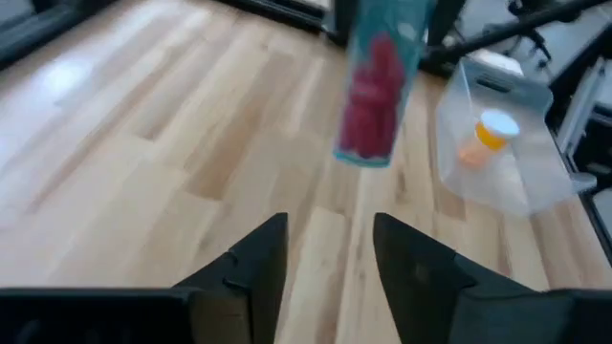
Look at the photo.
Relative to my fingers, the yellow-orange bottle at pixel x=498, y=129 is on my right.
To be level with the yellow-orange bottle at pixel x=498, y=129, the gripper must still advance 26 cm.
